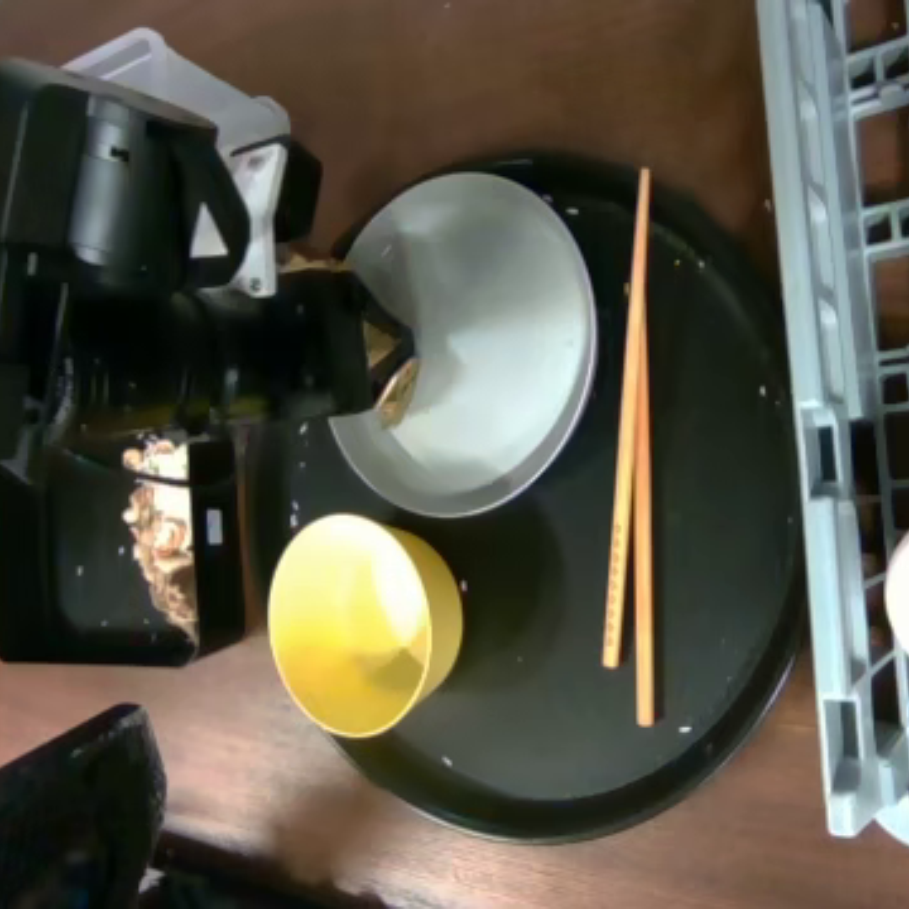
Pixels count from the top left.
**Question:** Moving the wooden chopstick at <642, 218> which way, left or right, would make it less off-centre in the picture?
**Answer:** left

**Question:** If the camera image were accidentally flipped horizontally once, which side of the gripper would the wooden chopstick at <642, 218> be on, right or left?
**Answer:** left

